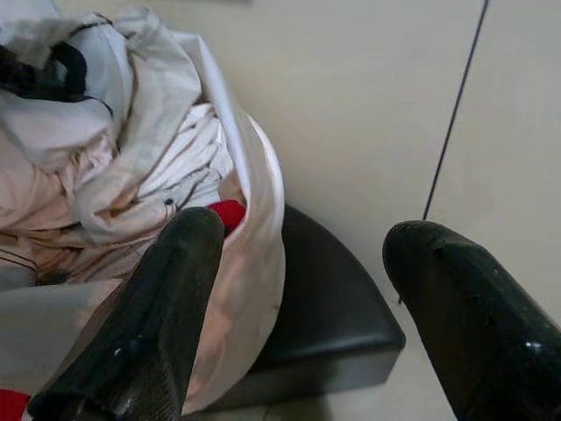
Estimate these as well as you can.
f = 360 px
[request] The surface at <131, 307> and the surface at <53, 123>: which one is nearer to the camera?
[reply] The surface at <131, 307>
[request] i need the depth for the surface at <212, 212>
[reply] Approximately 0.102 m
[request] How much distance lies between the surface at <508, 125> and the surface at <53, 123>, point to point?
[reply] Approximately 0.417 m
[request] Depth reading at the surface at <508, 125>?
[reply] Approximately 0.324 m
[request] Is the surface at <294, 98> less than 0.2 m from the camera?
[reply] Nope
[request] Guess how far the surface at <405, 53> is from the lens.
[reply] Approximately 0.322 m
